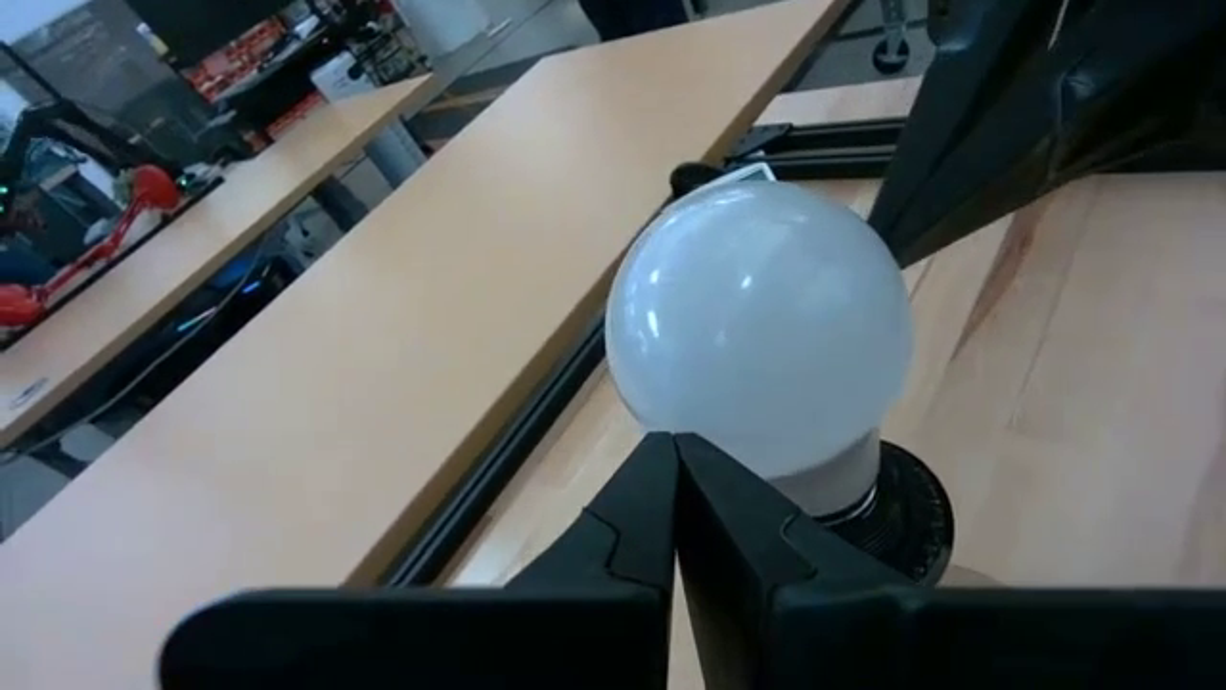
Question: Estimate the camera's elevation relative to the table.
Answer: Approximately 36.5 cm.

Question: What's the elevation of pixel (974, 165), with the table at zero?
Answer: Approximately 28.7 cm.

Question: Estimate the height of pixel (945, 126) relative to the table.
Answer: Approximately 29.3 cm.

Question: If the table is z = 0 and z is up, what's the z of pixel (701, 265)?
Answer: Approximately 29.6 cm.

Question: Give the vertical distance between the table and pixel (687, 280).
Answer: Approximately 29.5 cm.

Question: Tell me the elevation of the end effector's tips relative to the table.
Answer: Approximately 28.1 cm.

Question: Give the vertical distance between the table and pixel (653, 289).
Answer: Approximately 29.5 cm.

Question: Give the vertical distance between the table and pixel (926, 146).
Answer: Approximately 29.1 cm.

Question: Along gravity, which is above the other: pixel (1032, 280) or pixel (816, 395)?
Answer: Pixel (816, 395).

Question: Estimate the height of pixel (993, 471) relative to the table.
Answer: Approximately 0.0 cm.

